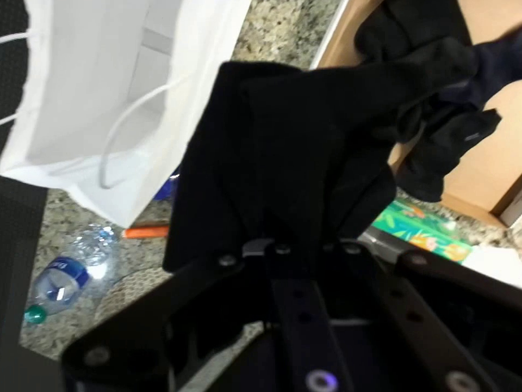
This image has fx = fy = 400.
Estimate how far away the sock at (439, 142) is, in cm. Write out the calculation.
Real size ≈ 7.3 cm
Opposite edges: (424, 131), (459, 158)
Apparent size = √((459 − 424)² + (158 − 131)²) = 44 px
Depth = focal length × real size ÷ apparent size = 400 × 7.3 ÷ 44 = 66.4 cm
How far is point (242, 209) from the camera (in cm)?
15.2
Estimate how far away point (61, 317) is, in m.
0.792
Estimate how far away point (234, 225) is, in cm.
15.3
